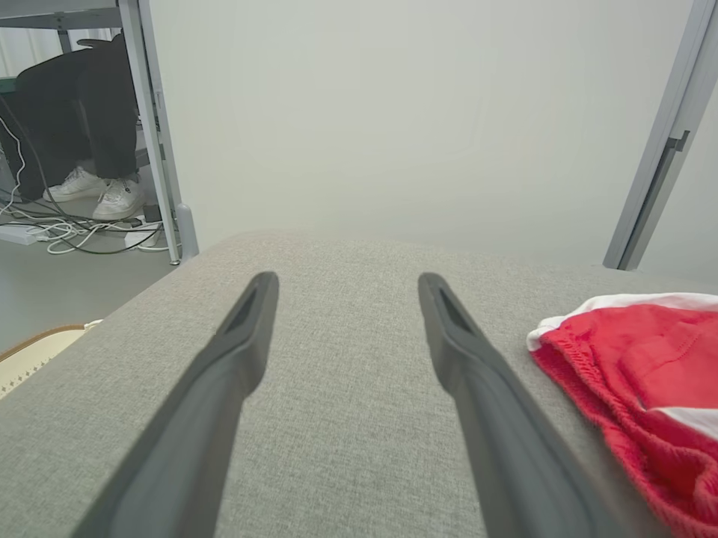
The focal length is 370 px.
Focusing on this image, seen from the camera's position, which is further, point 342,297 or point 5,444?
point 342,297

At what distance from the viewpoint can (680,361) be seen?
24.1cm

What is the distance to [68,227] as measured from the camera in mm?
1325

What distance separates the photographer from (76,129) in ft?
4.563

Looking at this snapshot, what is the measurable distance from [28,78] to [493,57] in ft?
5.420

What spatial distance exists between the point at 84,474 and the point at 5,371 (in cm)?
56.1

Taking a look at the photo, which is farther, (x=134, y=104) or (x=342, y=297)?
(x=134, y=104)

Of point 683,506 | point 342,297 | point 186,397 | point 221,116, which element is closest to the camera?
point 186,397

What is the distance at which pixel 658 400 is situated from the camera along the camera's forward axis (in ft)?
0.696

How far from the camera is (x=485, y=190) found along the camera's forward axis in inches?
27.85

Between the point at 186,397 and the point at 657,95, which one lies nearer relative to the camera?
the point at 186,397

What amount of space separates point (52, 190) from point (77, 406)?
69.60 inches

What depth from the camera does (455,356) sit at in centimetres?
7.7

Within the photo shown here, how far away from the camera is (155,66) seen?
2.561 ft

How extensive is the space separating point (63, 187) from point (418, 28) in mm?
1672

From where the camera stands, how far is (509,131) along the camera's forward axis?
647mm

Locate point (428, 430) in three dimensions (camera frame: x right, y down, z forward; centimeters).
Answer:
(4.4, 10.1, 23.0)

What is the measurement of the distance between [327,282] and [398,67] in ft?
1.551

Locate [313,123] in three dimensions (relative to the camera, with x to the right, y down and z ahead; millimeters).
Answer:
(-93, -297, 741)

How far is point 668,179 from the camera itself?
615 mm

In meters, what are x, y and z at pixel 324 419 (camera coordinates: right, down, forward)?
(-0.022, 0.097, 0.237)

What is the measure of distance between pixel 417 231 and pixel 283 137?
350 millimetres

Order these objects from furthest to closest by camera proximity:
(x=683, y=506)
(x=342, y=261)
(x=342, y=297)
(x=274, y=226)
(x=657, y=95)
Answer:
(x=274, y=226) > (x=657, y=95) > (x=342, y=261) > (x=342, y=297) > (x=683, y=506)
